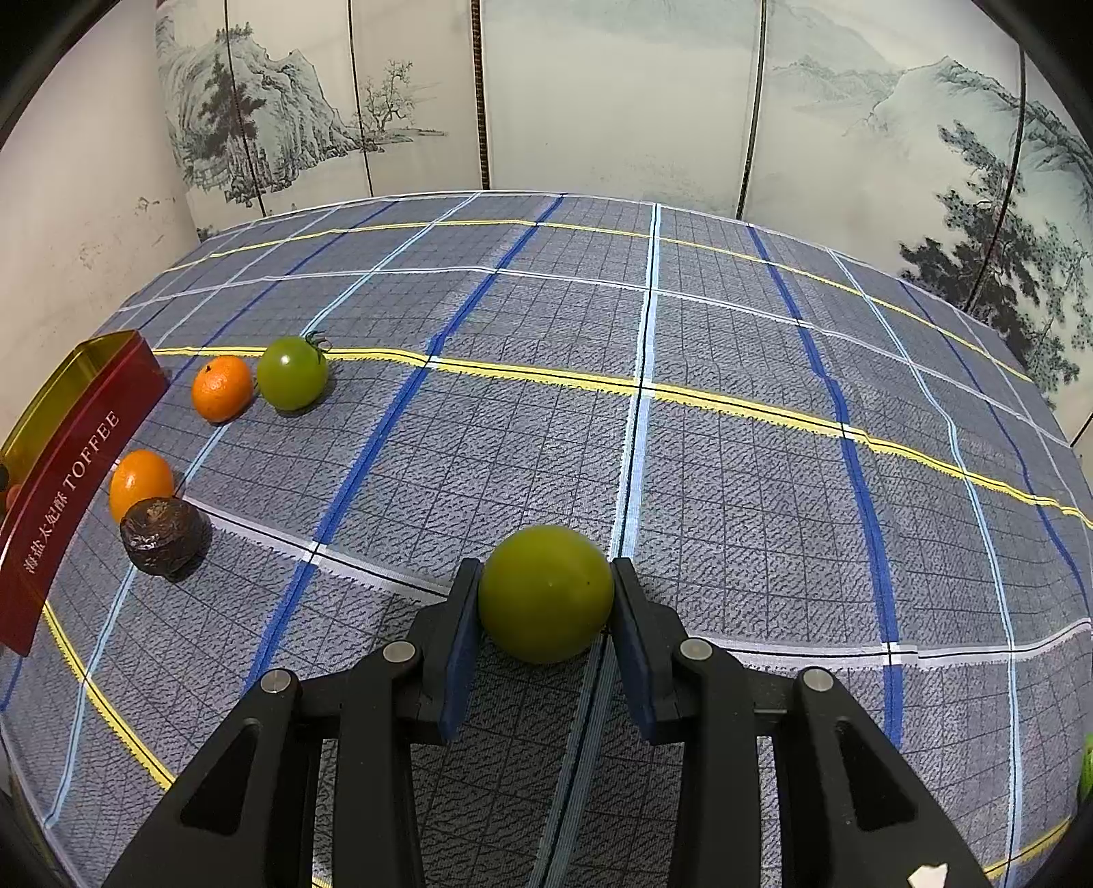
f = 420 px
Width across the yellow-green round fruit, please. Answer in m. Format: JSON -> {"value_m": 0.033}
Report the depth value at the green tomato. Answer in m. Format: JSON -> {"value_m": 0.162}
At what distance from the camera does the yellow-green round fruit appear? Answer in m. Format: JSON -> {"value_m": 0.093}
